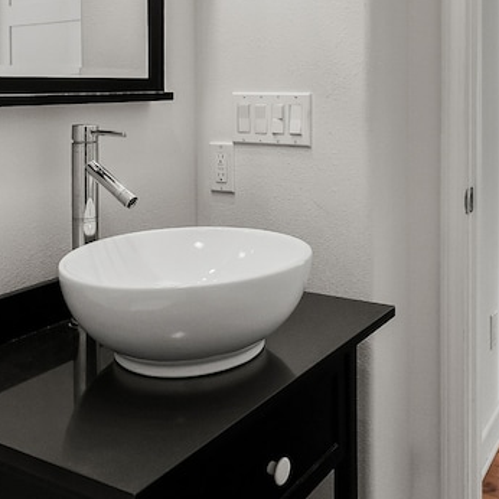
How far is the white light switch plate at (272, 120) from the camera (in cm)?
163.4
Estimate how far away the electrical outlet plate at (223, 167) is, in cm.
172.3
